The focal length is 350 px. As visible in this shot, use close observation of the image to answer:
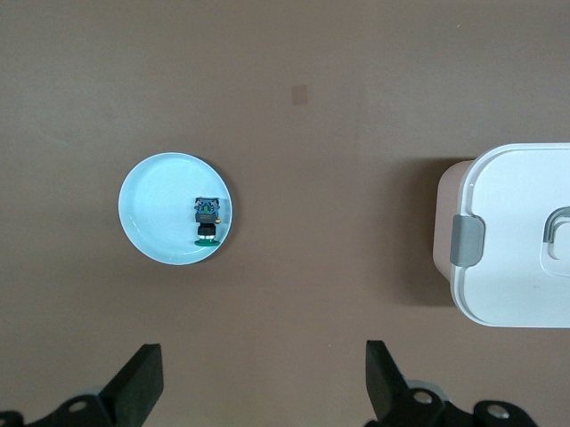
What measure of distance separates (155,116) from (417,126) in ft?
1.376

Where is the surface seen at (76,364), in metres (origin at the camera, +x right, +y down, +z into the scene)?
(-0.387, 0.269, 0.625)

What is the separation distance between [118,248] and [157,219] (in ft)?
0.290

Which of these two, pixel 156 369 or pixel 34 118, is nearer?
pixel 156 369

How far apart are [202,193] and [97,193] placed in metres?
0.177

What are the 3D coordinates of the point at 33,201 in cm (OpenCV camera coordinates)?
(-42.7, -2.7, 57.4)

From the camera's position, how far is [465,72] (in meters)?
0.537

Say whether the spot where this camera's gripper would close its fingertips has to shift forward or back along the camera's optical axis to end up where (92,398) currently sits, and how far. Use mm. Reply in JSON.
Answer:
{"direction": "back", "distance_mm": 57}

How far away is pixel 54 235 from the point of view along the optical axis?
1.915 ft

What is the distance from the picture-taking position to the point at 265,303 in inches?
23.76

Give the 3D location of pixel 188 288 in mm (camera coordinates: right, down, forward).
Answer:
(-173, 124, 599)

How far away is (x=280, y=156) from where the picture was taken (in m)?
0.560

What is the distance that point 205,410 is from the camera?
64.1cm

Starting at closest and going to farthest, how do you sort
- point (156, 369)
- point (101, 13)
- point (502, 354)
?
point (156, 369) < point (101, 13) < point (502, 354)

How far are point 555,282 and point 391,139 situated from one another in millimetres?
296

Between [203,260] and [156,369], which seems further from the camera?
[203,260]

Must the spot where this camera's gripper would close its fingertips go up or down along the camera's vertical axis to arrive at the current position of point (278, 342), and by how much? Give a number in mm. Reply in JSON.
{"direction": "down", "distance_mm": 161}

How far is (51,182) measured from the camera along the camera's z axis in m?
0.568

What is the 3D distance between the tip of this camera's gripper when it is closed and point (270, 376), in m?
0.518

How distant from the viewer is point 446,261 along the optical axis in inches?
18.73

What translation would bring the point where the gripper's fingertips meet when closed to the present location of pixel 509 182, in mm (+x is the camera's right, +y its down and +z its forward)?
(279, -104, 250)

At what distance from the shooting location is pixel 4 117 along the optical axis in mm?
550

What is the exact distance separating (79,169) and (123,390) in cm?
55.1

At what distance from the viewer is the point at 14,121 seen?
0.551 meters

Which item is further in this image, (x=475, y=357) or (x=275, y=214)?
(x=475, y=357)

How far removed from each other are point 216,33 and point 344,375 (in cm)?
62.0

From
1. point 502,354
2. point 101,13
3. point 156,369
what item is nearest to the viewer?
point 156,369
